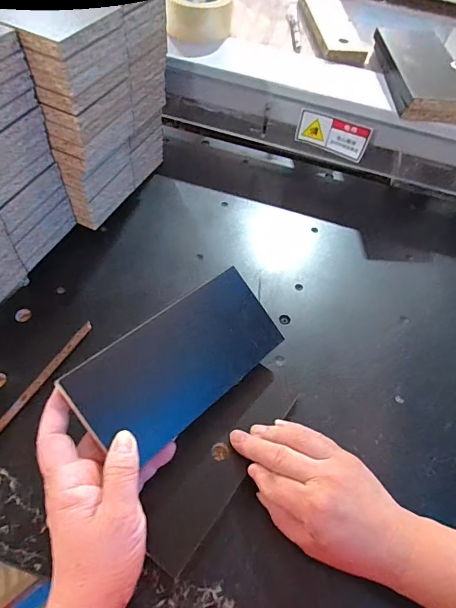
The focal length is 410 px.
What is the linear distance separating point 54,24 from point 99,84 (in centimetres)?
5.9

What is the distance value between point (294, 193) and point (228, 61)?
219 mm

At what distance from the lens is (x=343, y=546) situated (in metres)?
0.297

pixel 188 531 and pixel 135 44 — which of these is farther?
pixel 135 44

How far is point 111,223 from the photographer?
1.746 feet

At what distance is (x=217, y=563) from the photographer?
1.077ft

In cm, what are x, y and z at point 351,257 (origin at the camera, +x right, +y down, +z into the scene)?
(16.1, -6.1, 53.0)

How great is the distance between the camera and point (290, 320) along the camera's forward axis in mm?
471

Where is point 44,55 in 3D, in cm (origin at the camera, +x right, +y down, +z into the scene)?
(-15.7, -21.3, 34.9)

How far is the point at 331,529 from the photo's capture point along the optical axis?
11.70 inches

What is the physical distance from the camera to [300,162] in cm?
62.0

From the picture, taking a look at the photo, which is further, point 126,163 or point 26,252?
point 126,163

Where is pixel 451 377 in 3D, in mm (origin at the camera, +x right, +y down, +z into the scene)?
(246, 81, 449)

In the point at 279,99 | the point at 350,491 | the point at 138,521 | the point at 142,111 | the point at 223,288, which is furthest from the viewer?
the point at 279,99

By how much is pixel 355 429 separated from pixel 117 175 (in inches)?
15.48

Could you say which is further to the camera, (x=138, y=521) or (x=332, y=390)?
(x=332, y=390)

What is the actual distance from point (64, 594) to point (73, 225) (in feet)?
1.268

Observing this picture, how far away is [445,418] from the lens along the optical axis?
41.7 cm

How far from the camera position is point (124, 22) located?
0.396m

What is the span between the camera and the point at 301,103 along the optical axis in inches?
22.07

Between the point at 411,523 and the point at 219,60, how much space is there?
0.629 metres

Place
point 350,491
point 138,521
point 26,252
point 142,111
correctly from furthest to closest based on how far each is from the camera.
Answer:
point 142,111
point 26,252
point 350,491
point 138,521

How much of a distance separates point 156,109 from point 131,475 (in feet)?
1.469
